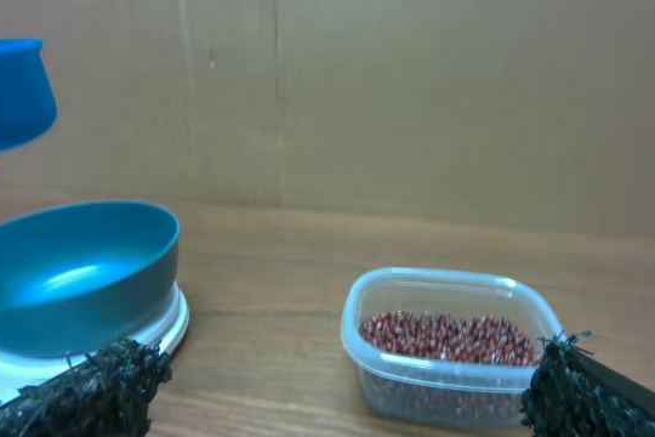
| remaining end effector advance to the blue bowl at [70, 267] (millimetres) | 249 |
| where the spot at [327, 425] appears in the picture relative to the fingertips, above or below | below |
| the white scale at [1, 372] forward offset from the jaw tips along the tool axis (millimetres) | 136 |
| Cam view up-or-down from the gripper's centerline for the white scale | down |
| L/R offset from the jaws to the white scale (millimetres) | left by 252 |
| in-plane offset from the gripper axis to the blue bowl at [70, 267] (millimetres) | left by 271; down by 131 |
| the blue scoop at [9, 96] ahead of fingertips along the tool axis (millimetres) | 127 |
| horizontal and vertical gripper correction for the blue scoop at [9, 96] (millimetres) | left by 169; up by 45 |
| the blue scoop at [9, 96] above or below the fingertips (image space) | above |
